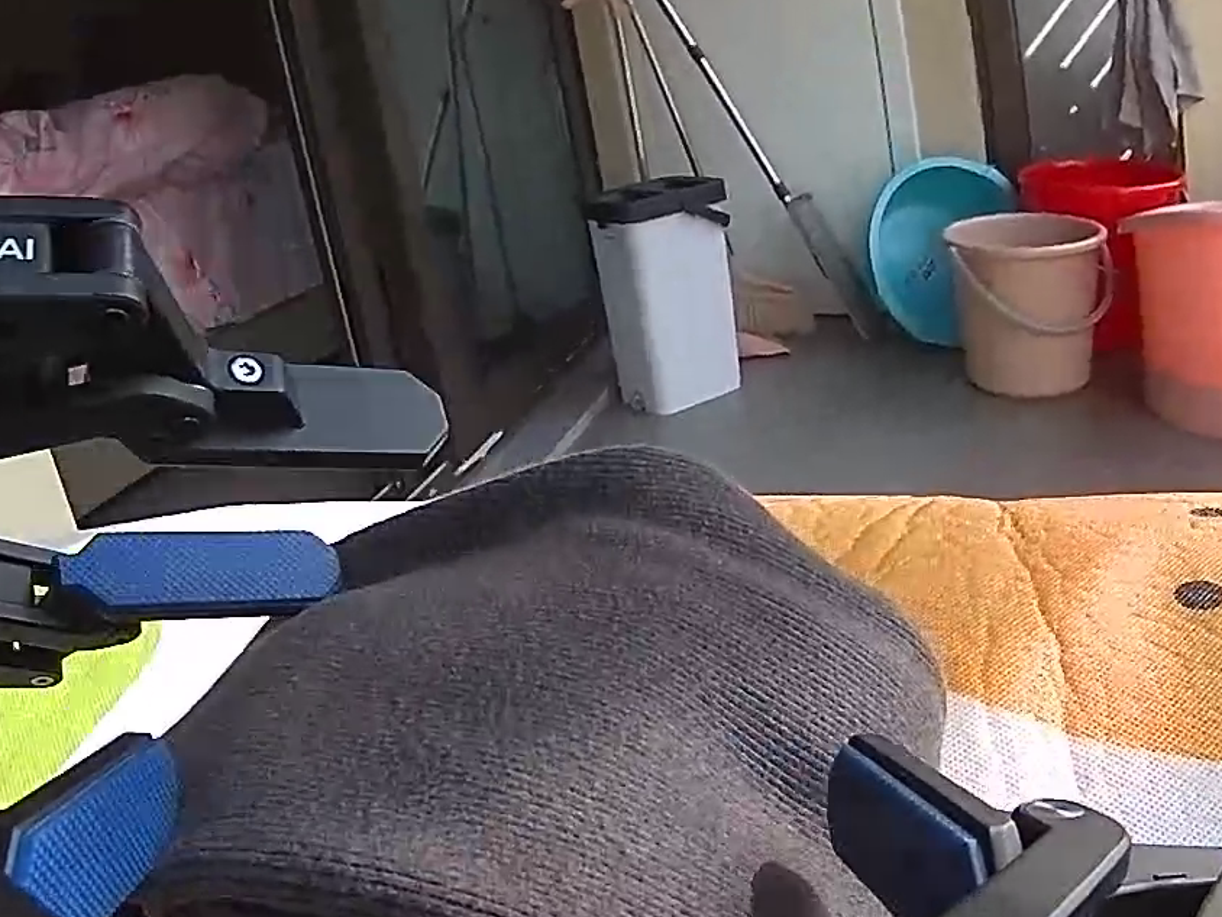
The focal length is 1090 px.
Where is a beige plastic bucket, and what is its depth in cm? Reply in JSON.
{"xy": [1030, 273], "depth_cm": 151.8}
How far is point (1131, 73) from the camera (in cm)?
169.2
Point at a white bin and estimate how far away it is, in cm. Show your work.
Pixel: (659, 239)
Endpoints: (651, 179), (694, 405)
Size in pixels = √((694 - 651)² + (405 - 179)²) = 230 px
Actual size ≈ 39.5 cm
Distance = focal length × actual size / size in pixels = 1090 × 39.5 / 230 = 187.2 cm
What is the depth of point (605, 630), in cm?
16.5
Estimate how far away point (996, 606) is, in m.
0.255
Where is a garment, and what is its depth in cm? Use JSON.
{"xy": [523, 782], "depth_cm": 13.6}
